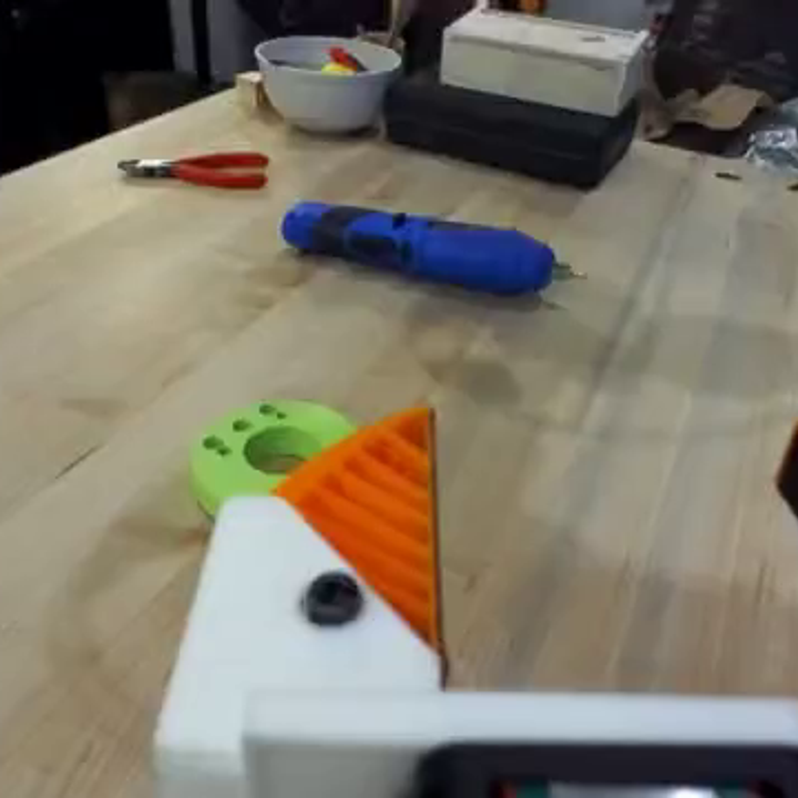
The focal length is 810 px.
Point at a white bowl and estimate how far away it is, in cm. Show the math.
Pixel: (326, 103)
Edges: (264, 84), (389, 84)
Span in the image = 389 − 264 = 125 px
True span ≈ 12.2 cm
Distance from the camera = focal length × true span / span in the image = 810 × 12.2 / 125 = 79.1 cm
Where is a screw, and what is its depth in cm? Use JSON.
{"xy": [331, 601], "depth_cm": 13.1}
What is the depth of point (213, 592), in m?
0.130
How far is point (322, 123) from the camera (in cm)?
81.6
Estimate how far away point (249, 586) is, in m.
0.132
